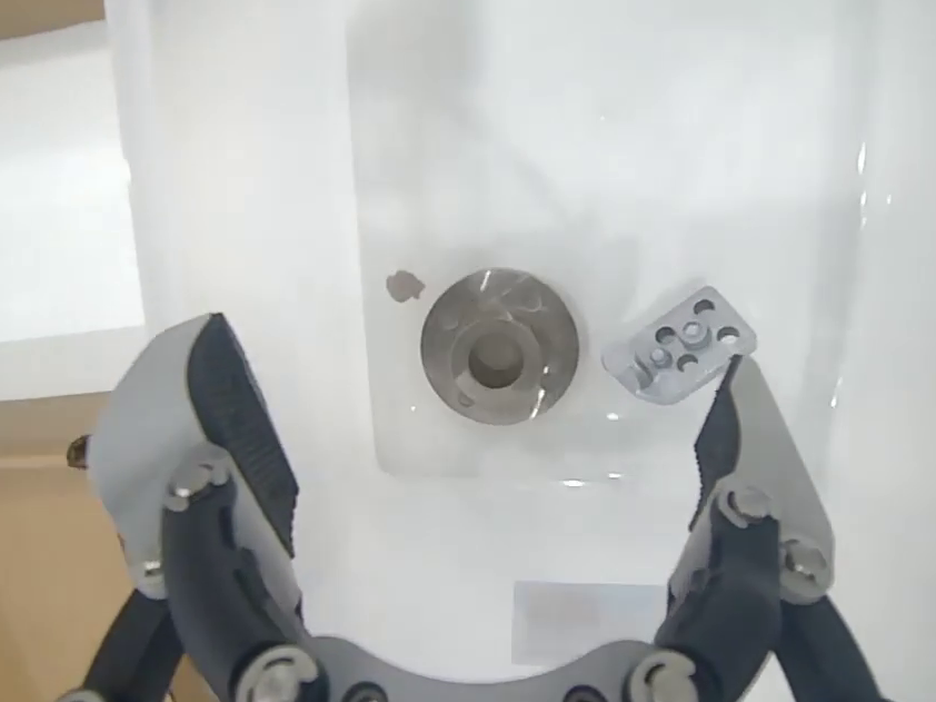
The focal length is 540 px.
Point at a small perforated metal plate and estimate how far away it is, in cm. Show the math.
Location: (680, 343)
Edge pixels: (624, 387), (736, 311)
Apparent span = √((736 - 624)² + (387 - 311)²) = 135 px
Real span ≈ 4.5 cm
Distance = focal length · real span / apparent span = 540 · 4.5 / 135 = 18.0 cm
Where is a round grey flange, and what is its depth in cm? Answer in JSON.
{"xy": [498, 361], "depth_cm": 18.9}
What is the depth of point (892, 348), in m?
0.176
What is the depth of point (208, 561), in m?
0.075
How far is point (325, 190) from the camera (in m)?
0.184
